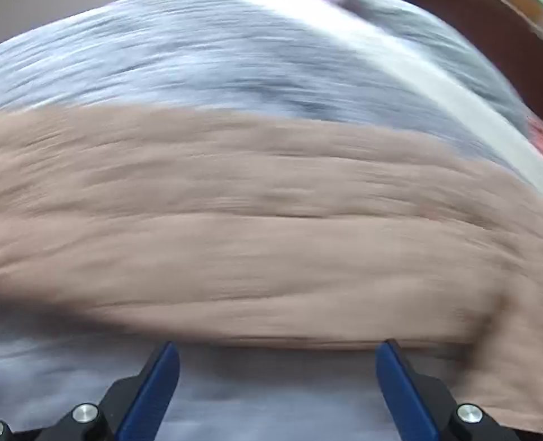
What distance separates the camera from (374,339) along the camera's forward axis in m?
0.164

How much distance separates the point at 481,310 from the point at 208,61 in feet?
0.991

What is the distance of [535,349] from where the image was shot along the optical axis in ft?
0.604

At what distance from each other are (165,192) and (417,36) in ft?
2.720

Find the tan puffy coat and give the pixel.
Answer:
(219, 228)

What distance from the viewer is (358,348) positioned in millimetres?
164

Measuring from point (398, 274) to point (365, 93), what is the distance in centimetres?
24.0

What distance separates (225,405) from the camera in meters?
0.138

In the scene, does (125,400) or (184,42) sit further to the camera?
(184,42)

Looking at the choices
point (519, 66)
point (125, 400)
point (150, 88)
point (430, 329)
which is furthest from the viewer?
point (519, 66)

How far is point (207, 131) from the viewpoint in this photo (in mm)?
224

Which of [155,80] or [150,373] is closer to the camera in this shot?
[150,373]

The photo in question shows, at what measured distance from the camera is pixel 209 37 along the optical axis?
0.330 meters

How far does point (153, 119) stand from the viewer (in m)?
0.218

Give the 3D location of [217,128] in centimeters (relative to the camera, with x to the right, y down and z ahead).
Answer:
(-3.7, -6.3, 22.9)

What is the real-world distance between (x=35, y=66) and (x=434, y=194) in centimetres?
36.1

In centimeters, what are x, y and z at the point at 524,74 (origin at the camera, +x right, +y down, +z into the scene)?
(178.1, -111.9, 183.3)

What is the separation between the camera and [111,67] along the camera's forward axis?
259mm
